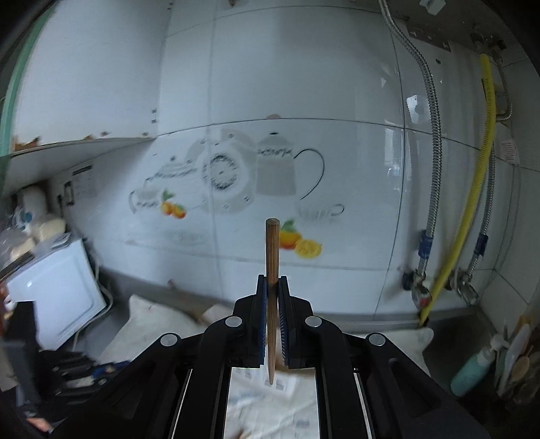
Is the spot at pixel (239, 383) in excess of 200 mm from the lens? Yes or no? yes
Please tell me the depth of the spot at pixel (195, 206) as seen from the camera. Measure in mm. roughly 377 mm
Determine whether the spot at pixel (140, 314) is located at a distance greater than 200 mm from the camera. Yes or no? yes
What distance is there between the spot at pixel (179, 221) and the spot at pixel (239, 383), in mm? roughly 356 mm
how far apart the spot at pixel (211, 195) and the spot at pixel (140, 344)
Measure in mm. roughly 420 mm
Let me know the depth of the spot at pixel (140, 344). Measure in mm. roughly 396 mm
Tell me the distance from the camera to the spot at pixel (179, 221). Measure in mm. roughly 396 mm
